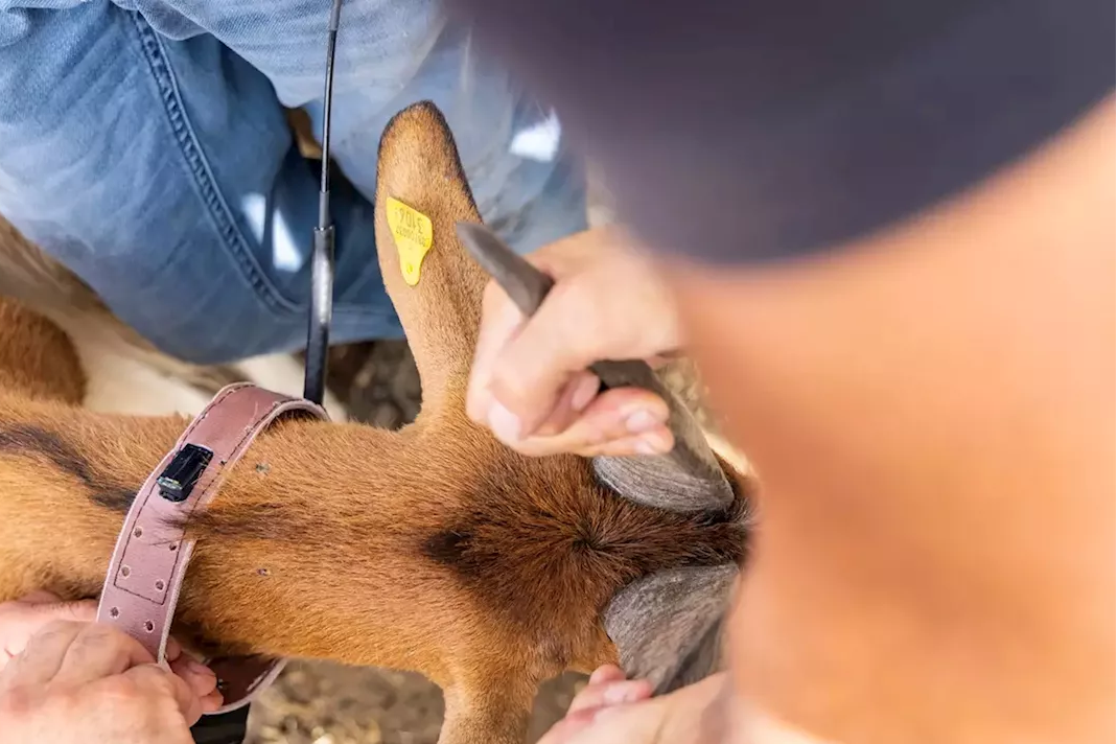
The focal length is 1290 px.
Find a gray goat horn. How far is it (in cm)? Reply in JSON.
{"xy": [619, 472], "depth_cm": 64.1}
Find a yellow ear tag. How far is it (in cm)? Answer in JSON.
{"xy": [410, 238], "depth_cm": 69.6}
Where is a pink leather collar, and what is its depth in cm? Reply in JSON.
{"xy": [166, 537], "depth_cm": 65.8}
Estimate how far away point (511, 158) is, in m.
0.816
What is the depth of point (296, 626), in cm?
68.9
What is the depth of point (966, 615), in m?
0.345
